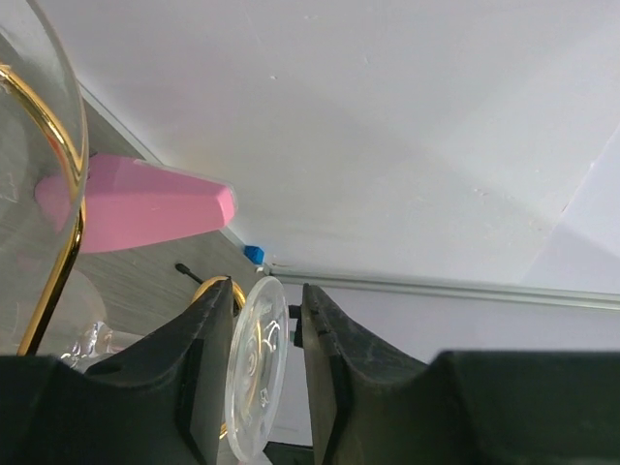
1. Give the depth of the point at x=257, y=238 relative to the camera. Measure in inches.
35.9in
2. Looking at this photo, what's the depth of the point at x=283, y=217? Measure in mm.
793mm
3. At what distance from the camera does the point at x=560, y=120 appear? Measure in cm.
47.4cm
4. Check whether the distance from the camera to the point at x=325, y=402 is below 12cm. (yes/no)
yes
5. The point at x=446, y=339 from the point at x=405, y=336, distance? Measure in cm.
8.9cm
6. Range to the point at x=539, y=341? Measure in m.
0.943m
